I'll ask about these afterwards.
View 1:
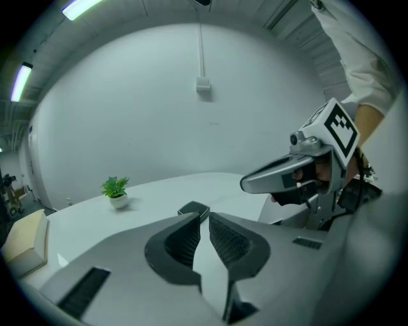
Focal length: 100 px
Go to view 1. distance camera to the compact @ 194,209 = 0.239 m
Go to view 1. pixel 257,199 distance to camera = 0.290 m
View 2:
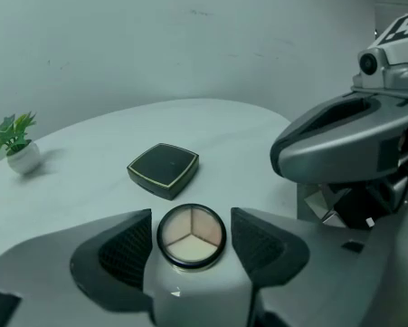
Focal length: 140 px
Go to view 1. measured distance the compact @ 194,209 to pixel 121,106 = 0.808 m
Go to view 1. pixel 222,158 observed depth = 0.649 m
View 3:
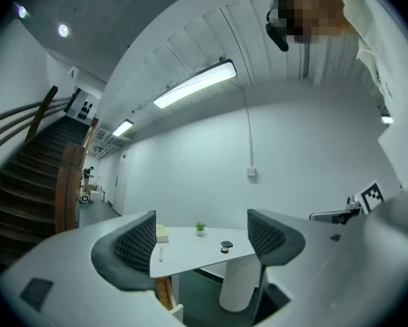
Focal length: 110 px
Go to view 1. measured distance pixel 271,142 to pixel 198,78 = 0.718 m
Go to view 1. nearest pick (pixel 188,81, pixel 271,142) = Pixel 188,81
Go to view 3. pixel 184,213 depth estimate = 1.401 m
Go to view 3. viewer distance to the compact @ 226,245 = 0.621 m
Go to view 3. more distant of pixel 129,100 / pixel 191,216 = Pixel 129,100
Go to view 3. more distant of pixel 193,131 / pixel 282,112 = Pixel 193,131
